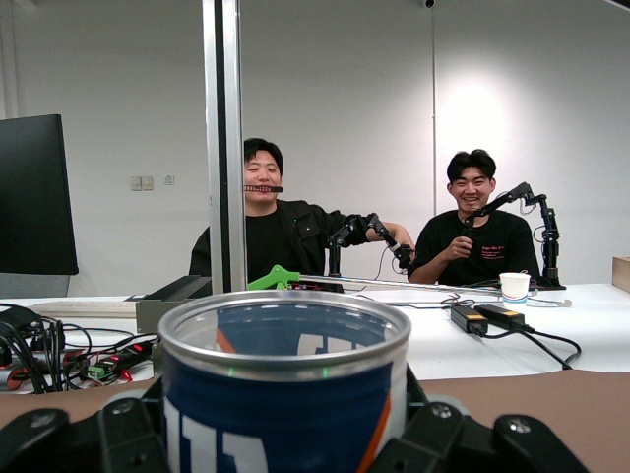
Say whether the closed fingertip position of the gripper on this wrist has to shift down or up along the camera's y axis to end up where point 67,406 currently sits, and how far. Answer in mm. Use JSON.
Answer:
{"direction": "down", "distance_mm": 149}

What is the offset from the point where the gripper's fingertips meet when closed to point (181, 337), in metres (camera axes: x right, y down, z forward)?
(-0.035, -0.030, -0.037)

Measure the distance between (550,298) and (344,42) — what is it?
2.96 m

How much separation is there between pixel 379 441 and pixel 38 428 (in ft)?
0.30

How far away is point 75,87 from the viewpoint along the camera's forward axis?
3185mm

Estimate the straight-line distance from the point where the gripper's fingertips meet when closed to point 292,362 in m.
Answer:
0.08

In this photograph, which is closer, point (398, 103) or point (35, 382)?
point (35, 382)

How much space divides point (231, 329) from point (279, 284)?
2.914 feet

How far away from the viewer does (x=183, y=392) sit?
0.322 ft

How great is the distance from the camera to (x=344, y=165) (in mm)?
3378

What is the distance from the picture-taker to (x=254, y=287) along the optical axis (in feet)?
3.35

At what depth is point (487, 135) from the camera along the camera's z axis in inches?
133.41

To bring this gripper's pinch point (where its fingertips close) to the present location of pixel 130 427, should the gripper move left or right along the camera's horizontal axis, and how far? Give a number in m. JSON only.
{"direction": "left", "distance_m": 0.041}

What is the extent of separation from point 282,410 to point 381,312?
59 millimetres

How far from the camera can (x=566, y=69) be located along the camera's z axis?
3.36m

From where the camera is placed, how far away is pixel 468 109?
3.37 m

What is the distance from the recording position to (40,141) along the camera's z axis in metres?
0.73

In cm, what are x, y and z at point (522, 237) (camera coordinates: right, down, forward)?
(77.8, -1.0, 144.5)

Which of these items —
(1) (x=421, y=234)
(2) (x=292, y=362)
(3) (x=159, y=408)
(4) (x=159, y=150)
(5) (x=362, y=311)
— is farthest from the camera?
(4) (x=159, y=150)

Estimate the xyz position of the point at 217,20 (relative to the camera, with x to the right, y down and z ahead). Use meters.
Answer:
(-0.124, -0.270, 0.463)

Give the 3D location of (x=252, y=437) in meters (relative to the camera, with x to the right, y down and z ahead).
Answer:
(-0.016, 0.048, 0.092)

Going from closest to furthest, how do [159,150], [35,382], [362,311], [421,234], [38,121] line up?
1. [362,311]
2. [35,382]
3. [38,121]
4. [421,234]
5. [159,150]

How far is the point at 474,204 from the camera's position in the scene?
148.7 cm

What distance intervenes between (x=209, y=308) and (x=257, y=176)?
4.177 ft

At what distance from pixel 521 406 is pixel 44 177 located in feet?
2.95

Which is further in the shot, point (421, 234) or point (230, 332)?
point (421, 234)

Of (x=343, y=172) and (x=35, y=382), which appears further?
(x=343, y=172)
